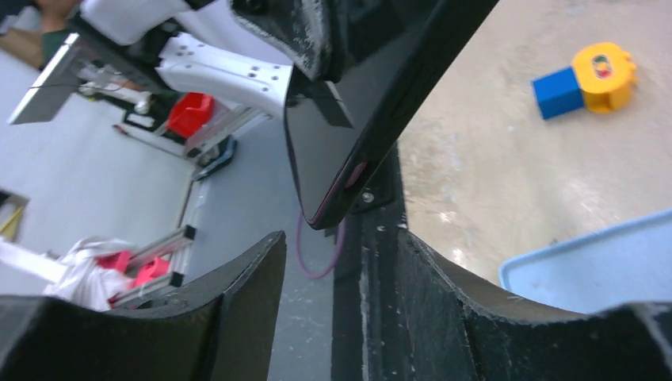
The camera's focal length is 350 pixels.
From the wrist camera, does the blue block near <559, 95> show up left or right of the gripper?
right
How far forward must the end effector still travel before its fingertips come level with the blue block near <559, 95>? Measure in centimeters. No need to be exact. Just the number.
22
